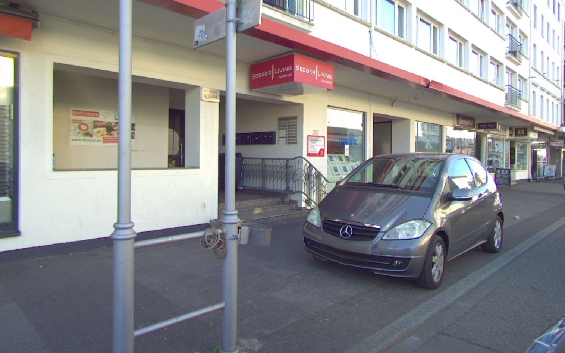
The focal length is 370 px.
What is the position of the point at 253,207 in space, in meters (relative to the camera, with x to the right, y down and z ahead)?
(-0.66, 0.65, 8.16)

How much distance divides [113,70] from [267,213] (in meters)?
4.35

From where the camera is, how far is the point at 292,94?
871cm

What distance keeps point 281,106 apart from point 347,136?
7.32 feet

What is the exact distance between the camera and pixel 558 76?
3402cm

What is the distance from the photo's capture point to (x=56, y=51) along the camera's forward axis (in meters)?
4.95

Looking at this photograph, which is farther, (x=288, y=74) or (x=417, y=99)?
(x=417, y=99)

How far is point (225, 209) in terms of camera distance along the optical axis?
7.80 m

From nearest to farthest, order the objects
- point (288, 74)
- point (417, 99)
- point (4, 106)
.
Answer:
point (4, 106), point (288, 74), point (417, 99)

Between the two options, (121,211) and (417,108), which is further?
(417,108)

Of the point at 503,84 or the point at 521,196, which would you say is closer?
the point at 521,196

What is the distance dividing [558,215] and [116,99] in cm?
1170

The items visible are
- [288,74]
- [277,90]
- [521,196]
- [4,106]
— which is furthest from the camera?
[521,196]

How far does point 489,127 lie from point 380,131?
6171 millimetres

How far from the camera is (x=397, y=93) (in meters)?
11.9

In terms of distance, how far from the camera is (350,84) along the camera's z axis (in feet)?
33.8

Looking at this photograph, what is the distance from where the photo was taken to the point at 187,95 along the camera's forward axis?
7.07m

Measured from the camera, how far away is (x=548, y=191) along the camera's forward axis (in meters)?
18.3

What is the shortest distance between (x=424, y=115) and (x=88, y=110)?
11567mm

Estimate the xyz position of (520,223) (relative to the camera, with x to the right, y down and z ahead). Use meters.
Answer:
(5.46, 1.04, 9.16)

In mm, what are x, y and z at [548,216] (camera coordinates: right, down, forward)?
(6955, 982, 10514)

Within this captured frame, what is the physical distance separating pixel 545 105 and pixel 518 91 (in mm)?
8301

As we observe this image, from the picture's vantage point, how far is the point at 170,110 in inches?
407
